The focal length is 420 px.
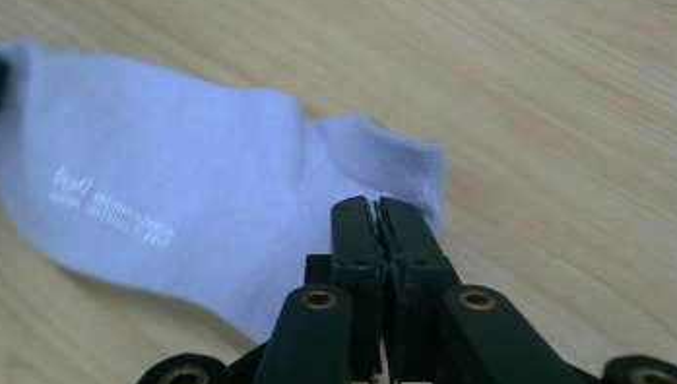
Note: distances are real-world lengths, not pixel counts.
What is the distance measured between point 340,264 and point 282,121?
88 millimetres

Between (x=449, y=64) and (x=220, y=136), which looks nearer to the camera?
(x=220, y=136)

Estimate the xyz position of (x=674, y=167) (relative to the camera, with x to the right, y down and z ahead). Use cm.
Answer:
(11.5, -0.8, 14.4)

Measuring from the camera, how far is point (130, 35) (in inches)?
8.05

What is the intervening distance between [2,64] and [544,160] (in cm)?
19.0

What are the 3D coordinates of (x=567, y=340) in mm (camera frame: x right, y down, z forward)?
(66, 43, 120)

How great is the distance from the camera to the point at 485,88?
16.9 cm

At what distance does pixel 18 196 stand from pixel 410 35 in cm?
16.3

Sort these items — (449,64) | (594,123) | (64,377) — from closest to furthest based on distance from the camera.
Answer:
1. (64,377)
2. (594,123)
3. (449,64)

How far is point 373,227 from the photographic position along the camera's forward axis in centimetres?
9.7

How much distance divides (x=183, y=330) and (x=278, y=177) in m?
0.06

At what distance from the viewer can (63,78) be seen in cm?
15.2

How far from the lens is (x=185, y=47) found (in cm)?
19.7

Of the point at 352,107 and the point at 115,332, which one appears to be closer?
the point at 115,332

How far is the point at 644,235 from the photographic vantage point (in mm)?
133

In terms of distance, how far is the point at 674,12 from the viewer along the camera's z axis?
180mm

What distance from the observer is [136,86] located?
16.2 cm

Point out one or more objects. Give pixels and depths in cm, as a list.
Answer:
- sock (167,196): 13.3 cm
